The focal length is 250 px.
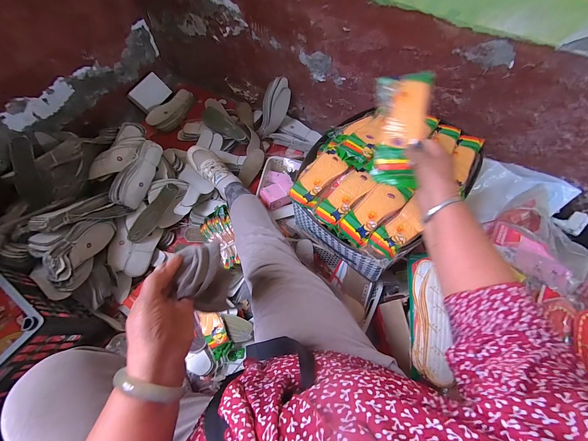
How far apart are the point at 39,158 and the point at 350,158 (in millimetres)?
946

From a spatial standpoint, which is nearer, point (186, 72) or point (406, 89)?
point (406, 89)

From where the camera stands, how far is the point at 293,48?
0.844m

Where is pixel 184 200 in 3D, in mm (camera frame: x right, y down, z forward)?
(-377, -70, 872)

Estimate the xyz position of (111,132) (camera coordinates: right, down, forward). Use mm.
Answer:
(-636, -306, 886)

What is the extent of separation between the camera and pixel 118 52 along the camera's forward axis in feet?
3.122

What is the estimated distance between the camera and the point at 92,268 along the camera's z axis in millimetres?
760

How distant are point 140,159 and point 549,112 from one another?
4.007 feet

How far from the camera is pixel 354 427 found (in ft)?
0.633

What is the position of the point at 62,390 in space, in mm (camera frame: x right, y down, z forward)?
(-300, 221, 329)

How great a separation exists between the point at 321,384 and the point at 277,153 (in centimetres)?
91.9

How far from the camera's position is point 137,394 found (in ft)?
0.843

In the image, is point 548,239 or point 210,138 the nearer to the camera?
point 548,239

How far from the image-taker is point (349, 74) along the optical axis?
84.7 cm

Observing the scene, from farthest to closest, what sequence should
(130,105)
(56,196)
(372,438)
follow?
1. (130,105)
2. (56,196)
3. (372,438)

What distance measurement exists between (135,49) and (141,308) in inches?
46.26

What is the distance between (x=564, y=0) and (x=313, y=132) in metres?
0.736

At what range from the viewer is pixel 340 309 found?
494mm

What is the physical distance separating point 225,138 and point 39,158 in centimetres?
58.4

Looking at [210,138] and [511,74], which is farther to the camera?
[210,138]

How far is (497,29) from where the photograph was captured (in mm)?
601

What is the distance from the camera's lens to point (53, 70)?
2.668 feet

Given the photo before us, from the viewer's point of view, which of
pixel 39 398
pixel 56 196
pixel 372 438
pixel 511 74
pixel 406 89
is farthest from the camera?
pixel 56 196
